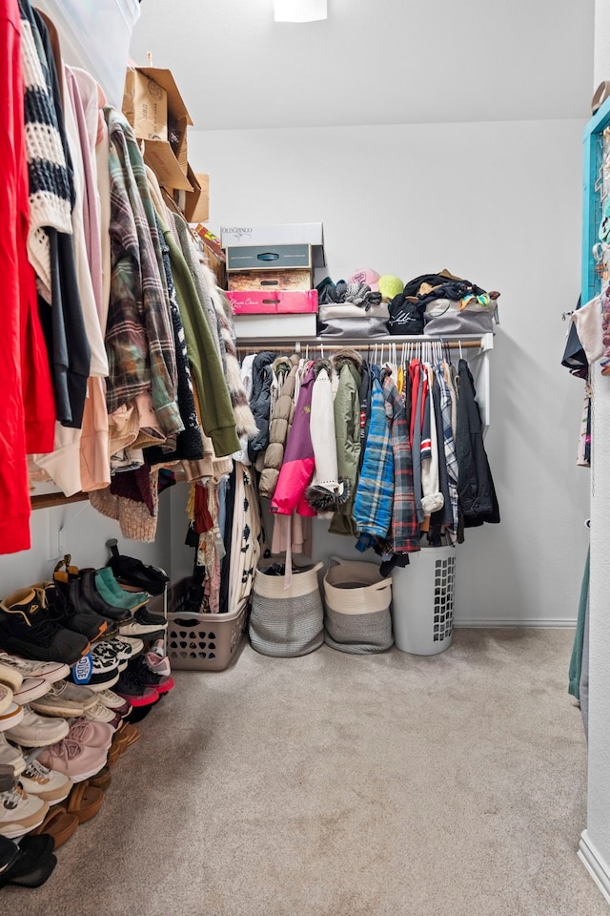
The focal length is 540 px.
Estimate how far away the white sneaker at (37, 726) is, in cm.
133.6
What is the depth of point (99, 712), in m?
1.574
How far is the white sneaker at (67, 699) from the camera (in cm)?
147.1
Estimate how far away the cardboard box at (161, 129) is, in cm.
153.3
